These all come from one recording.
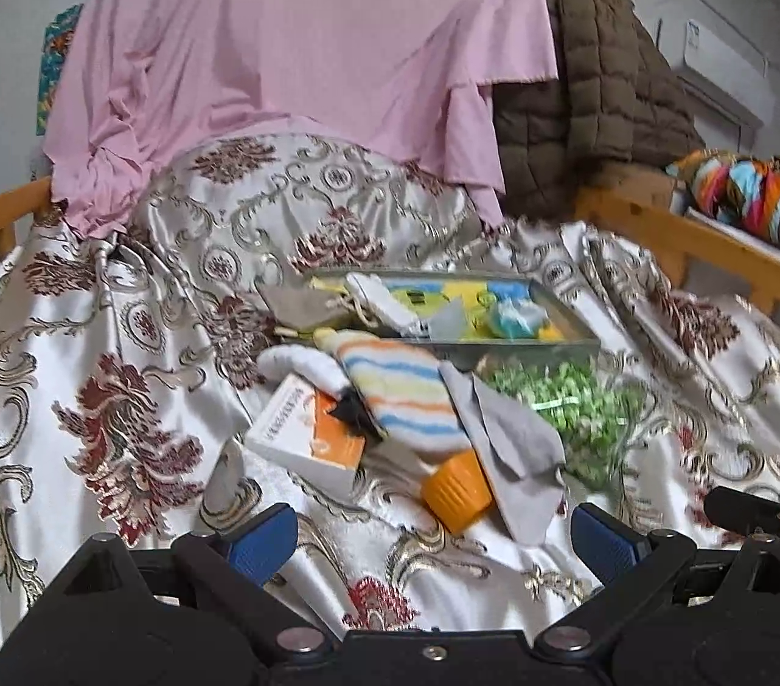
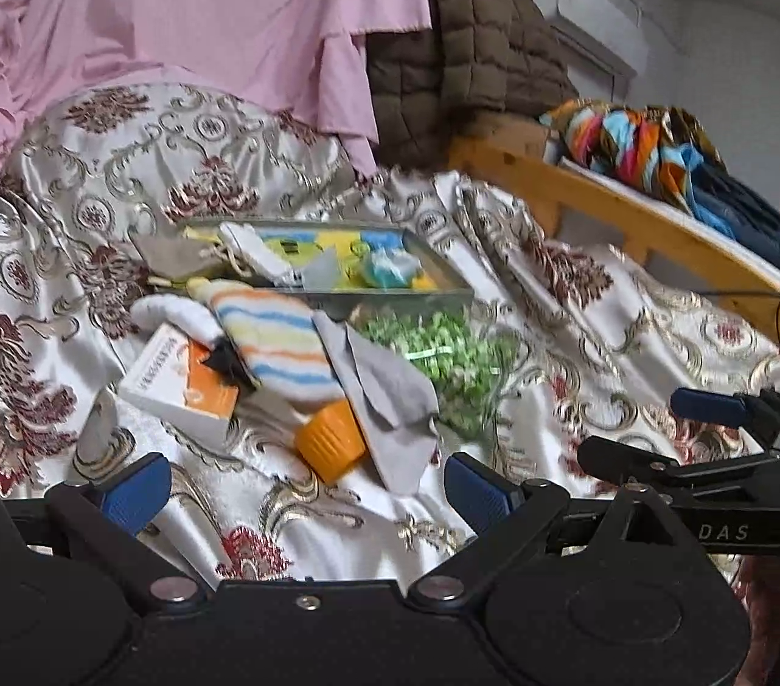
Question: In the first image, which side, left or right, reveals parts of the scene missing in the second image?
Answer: left

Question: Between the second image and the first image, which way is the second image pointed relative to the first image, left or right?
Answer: right

